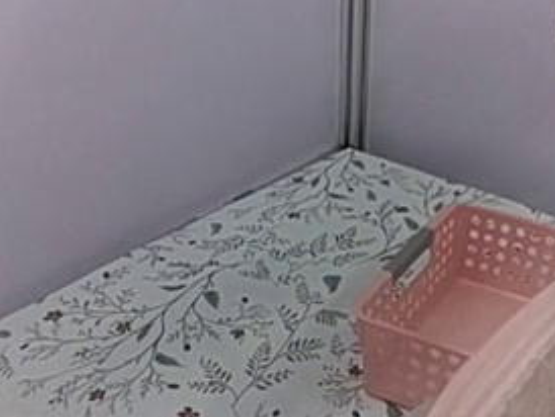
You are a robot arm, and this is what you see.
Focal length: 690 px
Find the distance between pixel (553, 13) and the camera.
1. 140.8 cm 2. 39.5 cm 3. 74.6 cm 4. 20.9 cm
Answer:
3.
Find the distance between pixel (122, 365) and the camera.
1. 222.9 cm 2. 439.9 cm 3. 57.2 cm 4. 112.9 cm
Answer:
3.
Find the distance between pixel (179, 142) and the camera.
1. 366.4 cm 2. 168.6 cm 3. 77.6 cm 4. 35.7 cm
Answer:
3.
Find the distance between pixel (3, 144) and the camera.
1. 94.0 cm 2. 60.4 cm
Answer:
2.
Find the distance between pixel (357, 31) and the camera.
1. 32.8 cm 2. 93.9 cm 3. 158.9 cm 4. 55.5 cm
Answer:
2.
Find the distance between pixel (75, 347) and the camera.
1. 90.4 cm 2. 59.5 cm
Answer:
2.
